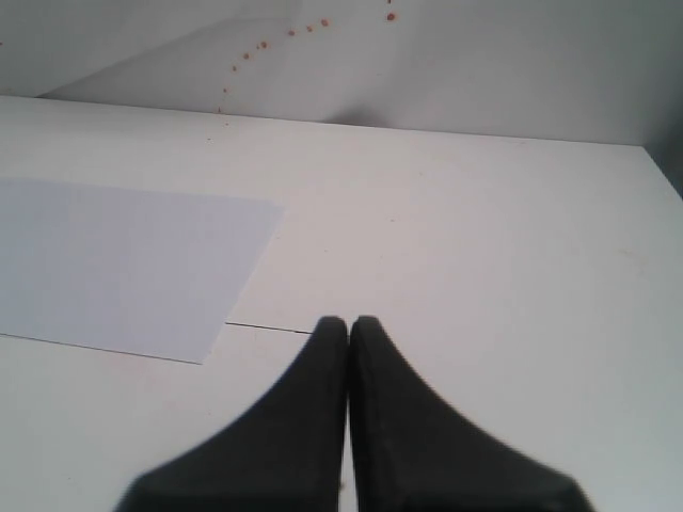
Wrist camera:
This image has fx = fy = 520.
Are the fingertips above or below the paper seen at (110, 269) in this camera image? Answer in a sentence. In the camera image, the fingertips are below the paper seen at (110, 269).
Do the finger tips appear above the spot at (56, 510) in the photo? Yes.
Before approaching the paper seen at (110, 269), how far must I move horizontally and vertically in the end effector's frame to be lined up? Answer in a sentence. It's 183 mm left and 102 mm down in the gripper's frame.
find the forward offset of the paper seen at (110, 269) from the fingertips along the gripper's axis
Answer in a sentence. The gripper's remaining advance to be level with the paper seen at (110, 269) is 290 mm.
